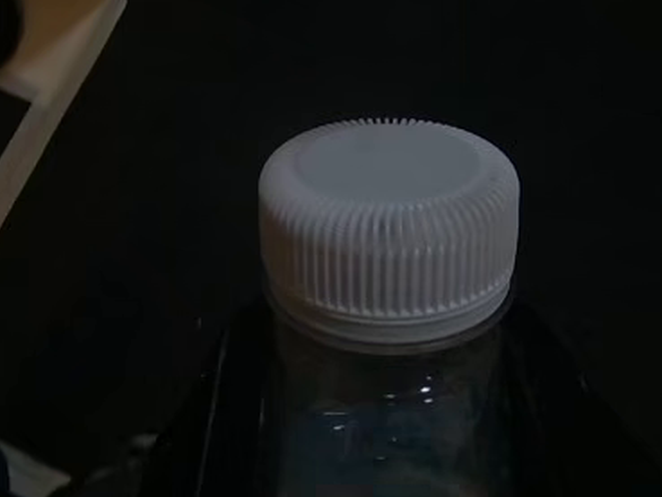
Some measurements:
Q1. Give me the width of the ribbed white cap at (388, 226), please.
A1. Around 27 millimeters

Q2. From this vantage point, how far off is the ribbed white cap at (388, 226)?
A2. Around 67 millimeters

